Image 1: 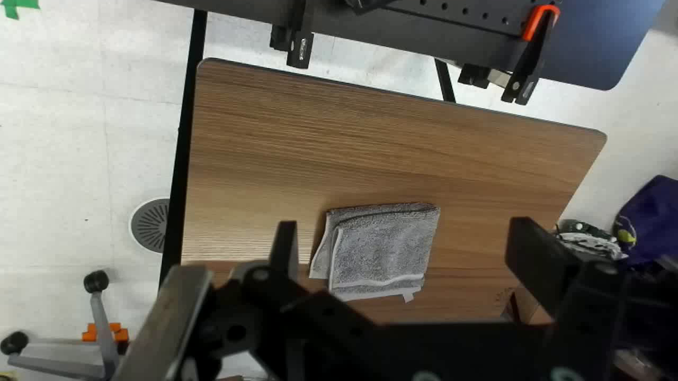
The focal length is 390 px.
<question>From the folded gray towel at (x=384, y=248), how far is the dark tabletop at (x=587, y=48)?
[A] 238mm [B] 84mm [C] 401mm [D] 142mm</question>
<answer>C</answer>
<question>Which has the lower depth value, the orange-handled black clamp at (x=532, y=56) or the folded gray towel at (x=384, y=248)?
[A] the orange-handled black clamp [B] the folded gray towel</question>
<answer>A</answer>
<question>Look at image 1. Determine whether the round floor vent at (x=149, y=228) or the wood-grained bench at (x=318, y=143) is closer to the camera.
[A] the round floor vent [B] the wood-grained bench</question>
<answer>B</answer>
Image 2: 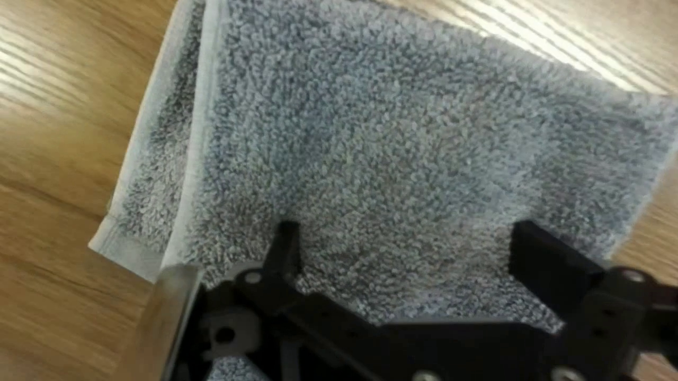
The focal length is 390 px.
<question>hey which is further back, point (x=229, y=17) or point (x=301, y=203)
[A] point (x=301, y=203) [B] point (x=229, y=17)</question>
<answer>A</answer>
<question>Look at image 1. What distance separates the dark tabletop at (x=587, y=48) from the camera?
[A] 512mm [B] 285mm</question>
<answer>A</answer>
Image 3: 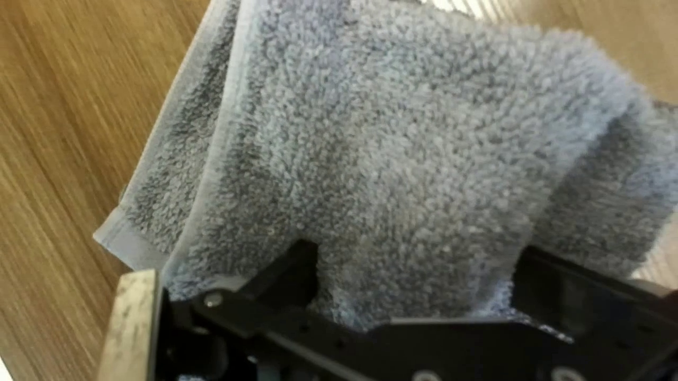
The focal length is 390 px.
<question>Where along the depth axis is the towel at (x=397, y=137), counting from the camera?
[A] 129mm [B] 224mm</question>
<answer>A</answer>
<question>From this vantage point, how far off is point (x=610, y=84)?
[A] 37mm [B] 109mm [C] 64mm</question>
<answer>B</answer>
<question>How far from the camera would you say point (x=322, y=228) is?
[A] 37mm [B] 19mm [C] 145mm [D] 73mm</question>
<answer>C</answer>
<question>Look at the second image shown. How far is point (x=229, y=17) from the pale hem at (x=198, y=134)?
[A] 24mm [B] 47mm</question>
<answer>B</answer>
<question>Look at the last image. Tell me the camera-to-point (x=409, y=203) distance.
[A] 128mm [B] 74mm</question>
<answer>A</answer>
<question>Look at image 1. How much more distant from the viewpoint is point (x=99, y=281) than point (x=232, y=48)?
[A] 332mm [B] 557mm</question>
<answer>A</answer>
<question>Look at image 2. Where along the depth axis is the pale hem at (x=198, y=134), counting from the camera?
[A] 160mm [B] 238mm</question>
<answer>A</answer>
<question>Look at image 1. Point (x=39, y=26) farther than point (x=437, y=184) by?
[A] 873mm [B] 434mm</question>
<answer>B</answer>
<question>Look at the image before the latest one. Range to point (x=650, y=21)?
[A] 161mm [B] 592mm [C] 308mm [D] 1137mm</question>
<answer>A</answer>
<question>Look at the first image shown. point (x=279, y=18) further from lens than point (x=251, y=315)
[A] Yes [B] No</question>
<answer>A</answer>
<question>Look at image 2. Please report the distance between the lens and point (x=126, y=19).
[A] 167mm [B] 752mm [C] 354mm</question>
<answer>A</answer>
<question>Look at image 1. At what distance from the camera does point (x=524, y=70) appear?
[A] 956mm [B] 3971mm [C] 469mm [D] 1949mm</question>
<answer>C</answer>
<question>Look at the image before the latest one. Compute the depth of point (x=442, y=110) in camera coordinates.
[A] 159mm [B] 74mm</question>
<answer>A</answer>
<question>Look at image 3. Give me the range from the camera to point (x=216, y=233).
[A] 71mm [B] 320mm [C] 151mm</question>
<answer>C</answer>
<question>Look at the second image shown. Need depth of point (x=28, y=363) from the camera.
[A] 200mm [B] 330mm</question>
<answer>A</answer>
